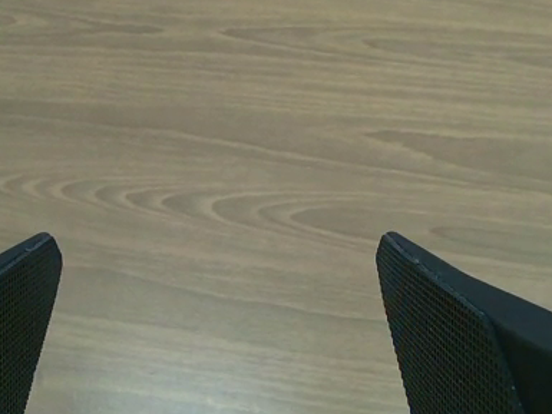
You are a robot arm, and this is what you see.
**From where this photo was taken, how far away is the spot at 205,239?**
0.388 m

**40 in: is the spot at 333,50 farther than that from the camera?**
no

